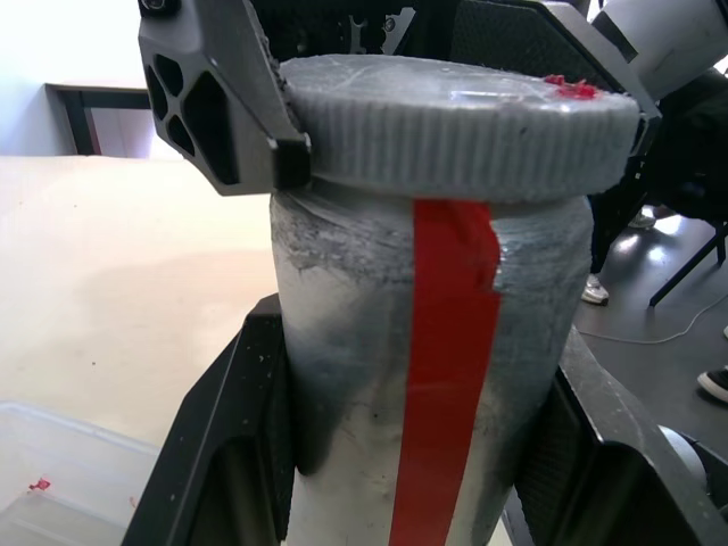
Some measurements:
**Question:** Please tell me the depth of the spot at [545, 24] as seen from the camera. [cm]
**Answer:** It's 8.2 cm away.

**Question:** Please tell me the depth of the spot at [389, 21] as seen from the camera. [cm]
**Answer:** It's 9.7 cm away.

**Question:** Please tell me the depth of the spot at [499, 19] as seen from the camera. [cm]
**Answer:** It's 8.9 cm away.

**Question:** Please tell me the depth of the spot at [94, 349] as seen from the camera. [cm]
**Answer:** It's 28.7 cm away.

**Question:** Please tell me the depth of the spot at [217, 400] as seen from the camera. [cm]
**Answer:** It's 6.2 cm away.

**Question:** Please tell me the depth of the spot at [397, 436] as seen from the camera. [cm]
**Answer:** It's 6.3 cm away.

